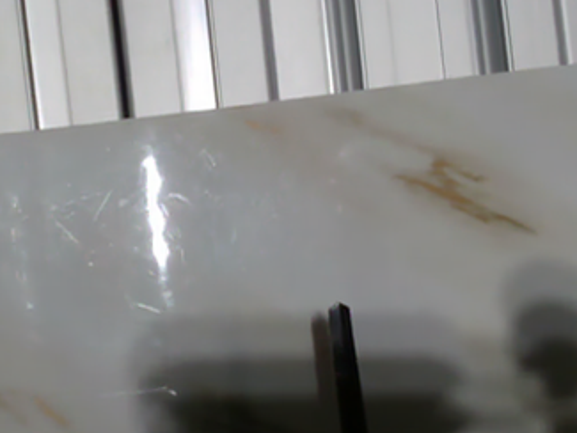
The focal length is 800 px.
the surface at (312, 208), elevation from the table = 0 mm
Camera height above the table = 244 mm
